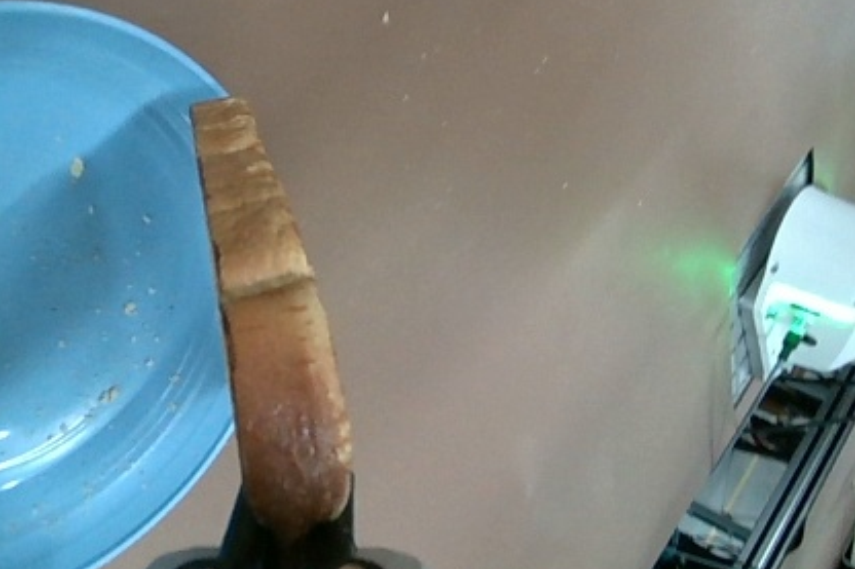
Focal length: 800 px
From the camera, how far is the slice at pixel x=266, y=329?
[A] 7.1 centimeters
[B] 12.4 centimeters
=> [B] 12.4 centimeters
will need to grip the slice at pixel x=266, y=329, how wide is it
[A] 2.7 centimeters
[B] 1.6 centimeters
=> [B] 1.6 centimeters
